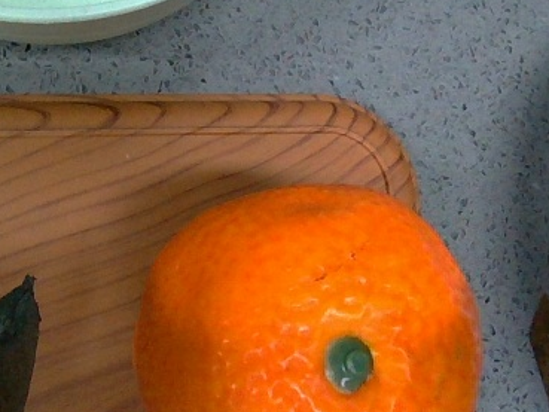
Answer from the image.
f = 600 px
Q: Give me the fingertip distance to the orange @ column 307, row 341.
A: 7 mm.
